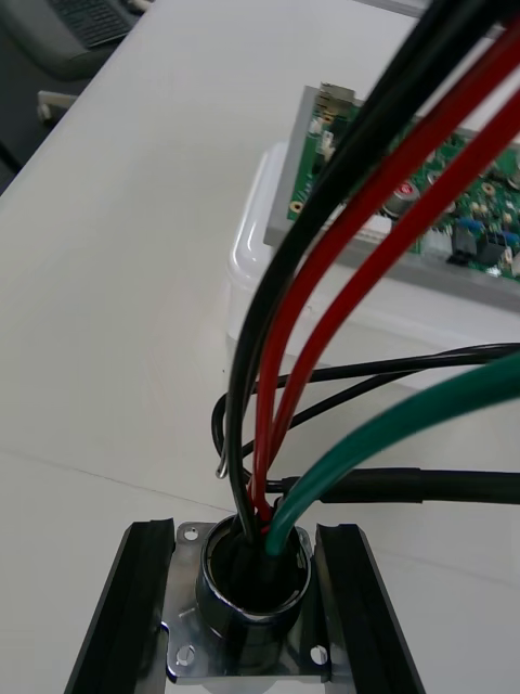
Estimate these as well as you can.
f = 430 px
Q1. How do the round metal socket at x=252, y=565 and the spot at x=401, y=21 compare, which is closer to the camera?
A1. the round metal socket at x=252, y=565

Q2. Determine the distance from the spot at x=115, y=486 to the round metal socket at x=252, y=565. Round it.
A2. 25 cm

Q3. What depth would a depth sensor at the camera report for the spot at x=129, y=665? Round it.
A3. 6 cm

